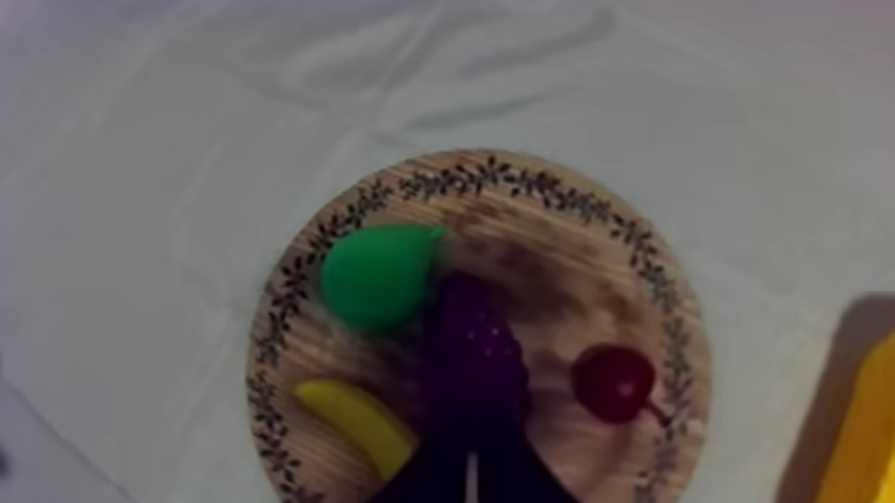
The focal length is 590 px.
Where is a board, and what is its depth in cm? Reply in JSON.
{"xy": [576, 250], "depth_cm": 38.9}
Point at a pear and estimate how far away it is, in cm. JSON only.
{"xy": [380, 276], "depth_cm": 33.6}
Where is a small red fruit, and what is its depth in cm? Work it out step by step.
Position in the image: (614, 379)
Opposite edges: (619, 423), (623, 348)
Apparent span = sqrt((623 - 619)**2 + (423 - 348)**2) = 75 px
Physical span ~ 4.5 cm
Depth = focal length * physical span / apparent span = 590 * 4.5 / 75 = 35.4 cm
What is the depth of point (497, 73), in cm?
42.6
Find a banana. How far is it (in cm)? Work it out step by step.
Position in the image: (358, 426)
Opposite edges: (342, 434), (375, 398)
Apparent span = sqrt((375 - 342)**2 + (434 - 398)**2) = 49 px
Physical span ~ 3.0 cm
Depth = focal length * physical span / apparent span = 590 * 3.0 / 49 = 36.1 cm
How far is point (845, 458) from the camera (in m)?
0.333
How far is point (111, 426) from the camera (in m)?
0.367
